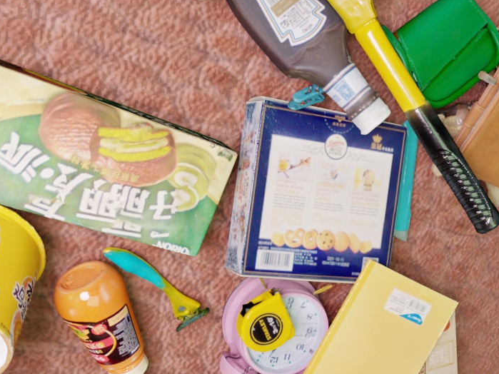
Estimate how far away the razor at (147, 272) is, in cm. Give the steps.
Opposite edges: (103, 250), (196, 320)
Physical size across the line of sight ~ 12.1 cm
Apparent size = sqrt((196 - 103)**2 + (320 - 250)**2) = 116 px
Focal length ~ 660 px
Distance = focal length * physical size / apparent size = 660 * 12.1 / 116 = 68.8 cm
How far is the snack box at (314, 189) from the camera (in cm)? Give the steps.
Opposite edges: (329, 109), (306, 280)
Physical size across the line of sight ~ 18.7 cm
Apparent size = sqrt((329 - 306)**2 + (280 - 109)**2) = 173 px
Distance = focal length * physical size / apparent size = 660 * 18.7 / 173 = 71.3 cm
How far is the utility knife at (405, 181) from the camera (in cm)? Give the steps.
Opposite edges: (411, 126), (401, 240)
Physical size across the line of sight ~ 13.8 cm
Apparent size = sqrt((411 - 401)**2 + (240 - 126)**2) = 114 px
Distance = focal length * physical size / apparent size = 660 * 13.8 / 114 = 79.9 cm
